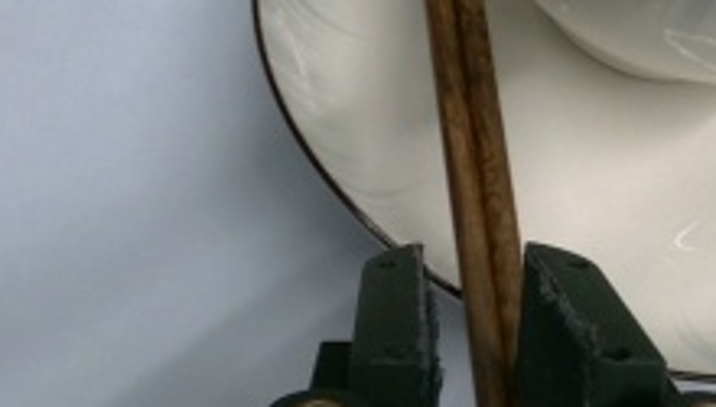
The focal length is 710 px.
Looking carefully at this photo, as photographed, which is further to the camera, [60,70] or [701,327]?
[60,70]

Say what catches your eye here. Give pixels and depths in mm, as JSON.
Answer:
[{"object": "chopsticks", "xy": [473, 196], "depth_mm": 113}]

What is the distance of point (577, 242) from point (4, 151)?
135mm

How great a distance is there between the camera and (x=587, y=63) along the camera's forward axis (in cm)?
18.5

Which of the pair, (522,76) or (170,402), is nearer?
(170,402)

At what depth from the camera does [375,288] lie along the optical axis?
0.300ft

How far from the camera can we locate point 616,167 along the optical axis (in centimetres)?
17.1

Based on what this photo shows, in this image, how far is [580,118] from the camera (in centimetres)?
17.7

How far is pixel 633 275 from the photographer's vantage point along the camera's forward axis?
15.5 centimetres

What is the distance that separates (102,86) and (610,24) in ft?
0.40

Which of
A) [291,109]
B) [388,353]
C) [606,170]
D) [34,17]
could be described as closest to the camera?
[388,353]

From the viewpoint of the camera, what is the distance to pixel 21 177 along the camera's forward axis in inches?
6.65

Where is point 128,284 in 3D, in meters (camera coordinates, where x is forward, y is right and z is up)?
(0.157, -0.050, -0.018)

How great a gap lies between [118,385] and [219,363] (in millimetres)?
20

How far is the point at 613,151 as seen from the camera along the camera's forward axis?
0.17 m

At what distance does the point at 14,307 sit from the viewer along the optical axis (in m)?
0.15

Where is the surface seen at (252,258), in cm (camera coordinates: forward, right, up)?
(16.1, -2.3, -1.3)
